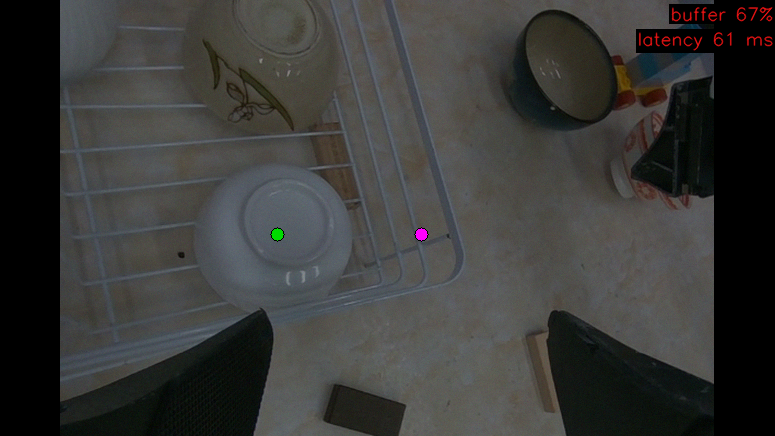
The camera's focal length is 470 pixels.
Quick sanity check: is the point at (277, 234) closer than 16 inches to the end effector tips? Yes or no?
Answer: yes
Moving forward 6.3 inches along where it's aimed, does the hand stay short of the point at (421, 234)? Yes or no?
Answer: yes
